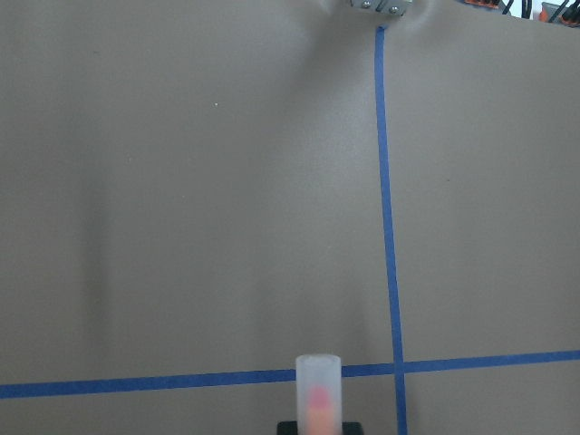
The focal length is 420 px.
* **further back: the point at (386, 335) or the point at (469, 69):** the point at (469, 69)
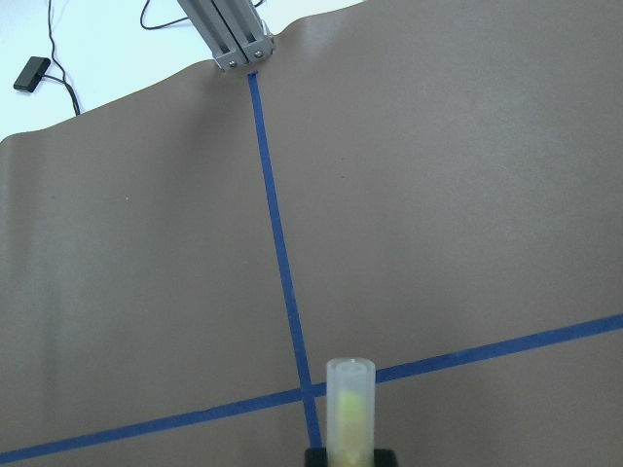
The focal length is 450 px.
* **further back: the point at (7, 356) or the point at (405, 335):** the point at (7, 356)
